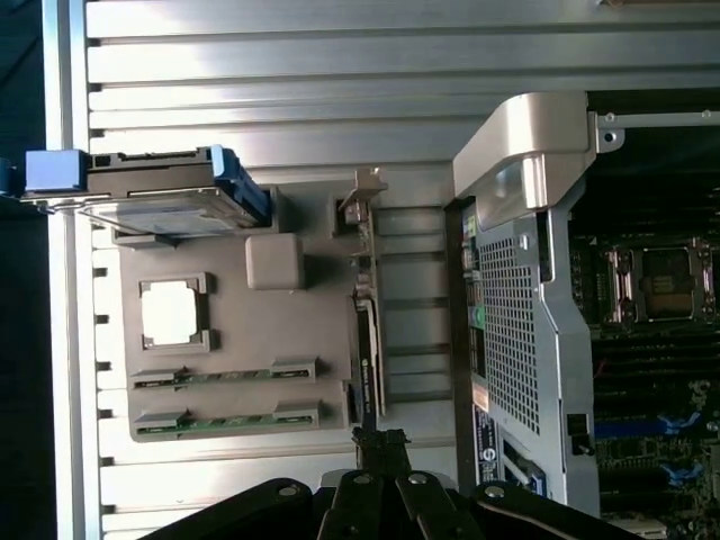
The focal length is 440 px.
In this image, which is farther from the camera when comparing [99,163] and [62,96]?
[62,96]

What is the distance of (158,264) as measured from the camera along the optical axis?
367mm

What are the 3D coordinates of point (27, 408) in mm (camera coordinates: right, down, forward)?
(-889, 359, 1174)

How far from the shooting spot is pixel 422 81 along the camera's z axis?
390mm

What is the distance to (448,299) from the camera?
14.81 inches

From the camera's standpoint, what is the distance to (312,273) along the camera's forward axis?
371mm

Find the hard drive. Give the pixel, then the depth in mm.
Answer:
(159, 200), 235 mm

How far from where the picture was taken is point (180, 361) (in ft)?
1.195

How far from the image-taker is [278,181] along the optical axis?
38.3cm

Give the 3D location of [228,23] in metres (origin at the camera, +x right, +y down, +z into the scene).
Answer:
(-0.114, -0.222, 0.386)

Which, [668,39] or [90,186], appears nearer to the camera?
[90,186]

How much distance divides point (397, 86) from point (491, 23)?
0.103m

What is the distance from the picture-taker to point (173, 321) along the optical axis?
352 mm

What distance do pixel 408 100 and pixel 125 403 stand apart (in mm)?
357

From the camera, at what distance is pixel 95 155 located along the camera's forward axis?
0.734ft

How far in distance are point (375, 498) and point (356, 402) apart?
0.234 m

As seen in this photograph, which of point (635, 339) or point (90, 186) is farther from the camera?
point (635, 339)

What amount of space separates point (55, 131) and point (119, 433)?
10.42 inches

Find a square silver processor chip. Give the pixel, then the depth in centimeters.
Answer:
(173, 312), 35.2 centimeters
